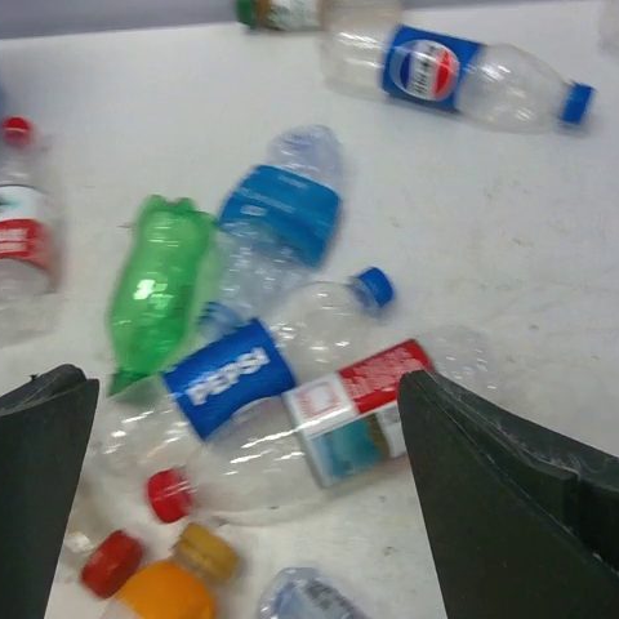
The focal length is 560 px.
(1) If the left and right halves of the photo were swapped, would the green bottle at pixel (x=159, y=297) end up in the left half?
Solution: no
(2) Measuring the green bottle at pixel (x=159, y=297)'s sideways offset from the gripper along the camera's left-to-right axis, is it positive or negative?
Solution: negative
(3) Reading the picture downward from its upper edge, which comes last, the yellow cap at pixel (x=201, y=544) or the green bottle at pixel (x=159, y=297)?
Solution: the yellow cap
